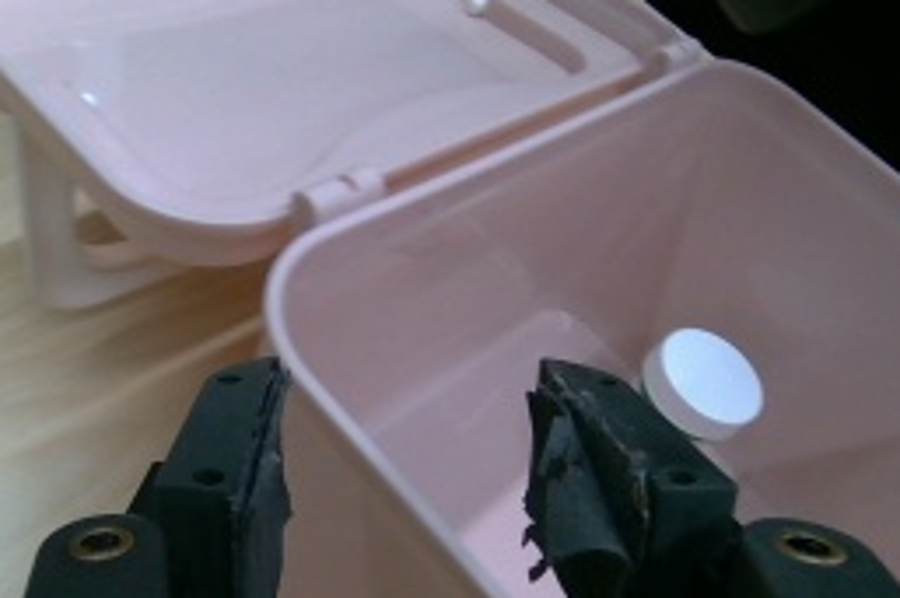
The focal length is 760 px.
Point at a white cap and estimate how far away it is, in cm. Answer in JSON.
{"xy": [705, 382], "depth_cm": 26.6}
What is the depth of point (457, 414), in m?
0.300
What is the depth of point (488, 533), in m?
0.276
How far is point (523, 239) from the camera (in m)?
0.248
